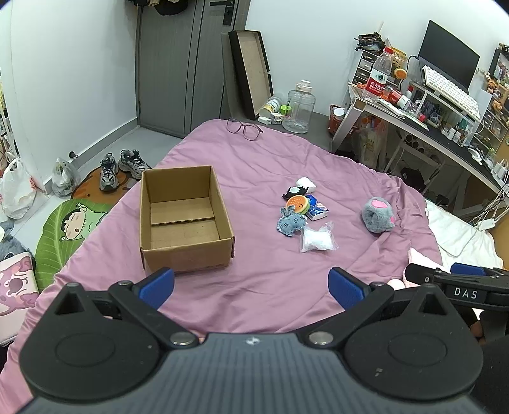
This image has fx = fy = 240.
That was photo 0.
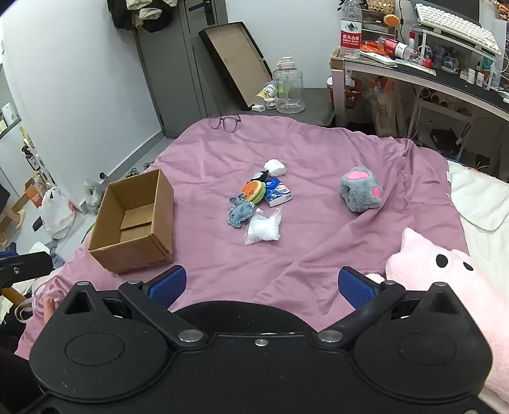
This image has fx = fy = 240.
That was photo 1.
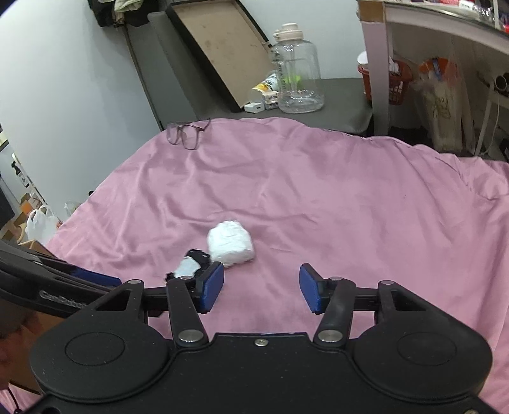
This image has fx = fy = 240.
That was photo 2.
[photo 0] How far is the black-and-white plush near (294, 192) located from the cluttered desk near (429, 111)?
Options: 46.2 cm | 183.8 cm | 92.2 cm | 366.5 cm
92.2 cm
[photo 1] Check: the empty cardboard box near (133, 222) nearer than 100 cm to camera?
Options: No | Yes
Yes
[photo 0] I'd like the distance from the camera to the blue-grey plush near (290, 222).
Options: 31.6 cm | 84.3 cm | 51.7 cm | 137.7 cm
51.7 cm
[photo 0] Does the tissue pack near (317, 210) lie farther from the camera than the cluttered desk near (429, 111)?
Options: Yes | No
No
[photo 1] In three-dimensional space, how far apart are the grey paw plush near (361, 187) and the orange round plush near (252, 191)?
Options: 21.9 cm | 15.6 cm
21.9 cm
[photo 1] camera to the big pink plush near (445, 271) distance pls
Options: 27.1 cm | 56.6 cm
27.1 cm
